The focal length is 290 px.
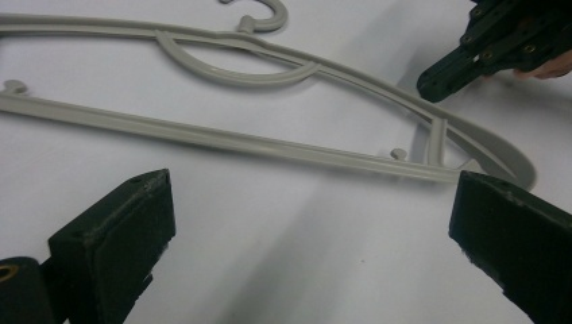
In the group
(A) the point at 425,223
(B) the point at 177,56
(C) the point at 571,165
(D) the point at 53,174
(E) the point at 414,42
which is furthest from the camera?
(E) the point at 414,42

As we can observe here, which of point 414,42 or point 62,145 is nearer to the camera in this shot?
point 62,145

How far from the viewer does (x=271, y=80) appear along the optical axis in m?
0.221

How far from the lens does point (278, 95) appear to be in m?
0.218

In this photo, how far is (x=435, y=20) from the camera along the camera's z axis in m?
0.329

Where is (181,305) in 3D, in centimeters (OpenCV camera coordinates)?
(-4.8, 6.5, 13.2)

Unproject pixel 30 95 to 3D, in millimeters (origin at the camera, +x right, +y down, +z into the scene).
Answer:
(-153, -40, 174)

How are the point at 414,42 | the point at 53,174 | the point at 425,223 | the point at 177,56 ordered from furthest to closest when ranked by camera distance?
the point at 414,42
the point at 177,56
the point at 425,223
the point at 53,174

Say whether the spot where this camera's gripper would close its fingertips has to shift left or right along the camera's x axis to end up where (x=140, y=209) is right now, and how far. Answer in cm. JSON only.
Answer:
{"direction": "left", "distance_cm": 4.6}

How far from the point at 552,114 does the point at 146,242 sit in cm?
36.0

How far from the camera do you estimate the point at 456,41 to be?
0.313 meters

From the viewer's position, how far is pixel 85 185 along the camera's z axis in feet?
0.500

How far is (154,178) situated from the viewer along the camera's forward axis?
84 mm

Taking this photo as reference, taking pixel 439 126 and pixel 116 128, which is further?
pixel 439 126

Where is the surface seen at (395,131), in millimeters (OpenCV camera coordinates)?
(83, -23, 222)

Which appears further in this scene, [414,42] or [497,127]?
[414,42]

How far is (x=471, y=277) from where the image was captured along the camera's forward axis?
17.0 cm

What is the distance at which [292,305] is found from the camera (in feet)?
0.466

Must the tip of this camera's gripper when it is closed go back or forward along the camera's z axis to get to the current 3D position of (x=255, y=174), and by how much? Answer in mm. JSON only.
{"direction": "forward", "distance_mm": 63}

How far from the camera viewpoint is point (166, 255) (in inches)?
5.60

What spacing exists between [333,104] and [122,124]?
0.145 meters

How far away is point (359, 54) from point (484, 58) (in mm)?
100

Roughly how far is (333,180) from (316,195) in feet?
0.056

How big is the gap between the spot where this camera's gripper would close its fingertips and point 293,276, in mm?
63

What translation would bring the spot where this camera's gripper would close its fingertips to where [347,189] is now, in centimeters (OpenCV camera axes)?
(2.9, 1.0, 7.2)

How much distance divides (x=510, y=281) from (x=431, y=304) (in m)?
0.102

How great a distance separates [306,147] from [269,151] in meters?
0.026
